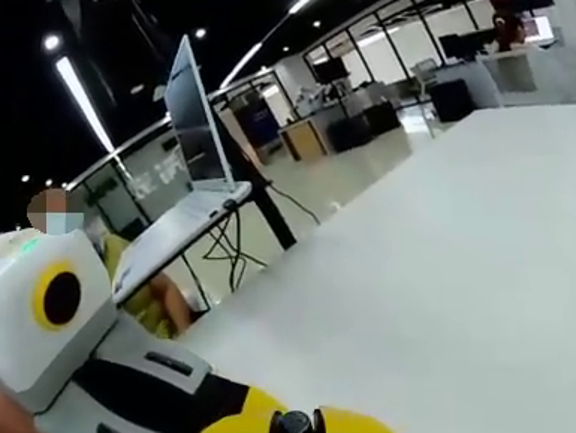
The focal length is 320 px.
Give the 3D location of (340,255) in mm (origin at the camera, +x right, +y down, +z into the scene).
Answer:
(78, 57, 462)

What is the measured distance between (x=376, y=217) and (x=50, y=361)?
495 millimetres

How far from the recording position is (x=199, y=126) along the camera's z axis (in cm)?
47.4

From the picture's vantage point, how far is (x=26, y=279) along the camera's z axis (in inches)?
3.32

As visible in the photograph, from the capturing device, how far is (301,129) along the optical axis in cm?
492.0

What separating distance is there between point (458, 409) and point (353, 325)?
0.153 metres

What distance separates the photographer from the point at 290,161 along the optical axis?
5531mm

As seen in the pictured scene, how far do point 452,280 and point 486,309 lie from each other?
0.059 meters

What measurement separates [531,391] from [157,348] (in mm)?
243

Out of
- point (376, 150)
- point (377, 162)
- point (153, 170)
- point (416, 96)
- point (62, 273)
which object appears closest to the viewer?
point (62, 273)

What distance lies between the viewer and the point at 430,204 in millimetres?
467

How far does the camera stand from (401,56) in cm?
485.2

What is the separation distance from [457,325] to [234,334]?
11.36 inches

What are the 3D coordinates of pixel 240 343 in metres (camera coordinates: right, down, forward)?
(-0.063, 0.162, 0.381)

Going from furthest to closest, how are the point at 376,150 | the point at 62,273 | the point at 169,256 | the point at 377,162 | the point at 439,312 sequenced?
the point at 376,150, the point at 377,162, the point at 169,256, the point at 439,312, the point at 62,273

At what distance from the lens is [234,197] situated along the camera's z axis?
1.414 ft

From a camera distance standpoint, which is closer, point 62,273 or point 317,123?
point 62,273

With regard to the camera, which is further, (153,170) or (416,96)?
(153,170)

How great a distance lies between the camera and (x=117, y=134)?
5069 millimetres

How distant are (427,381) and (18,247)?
0.272 metres

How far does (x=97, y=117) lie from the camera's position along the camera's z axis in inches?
160.17

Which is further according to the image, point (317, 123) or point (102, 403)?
point (317, 123)

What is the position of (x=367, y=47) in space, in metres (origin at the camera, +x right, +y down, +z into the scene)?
(1.397, -3.152, 5.104)
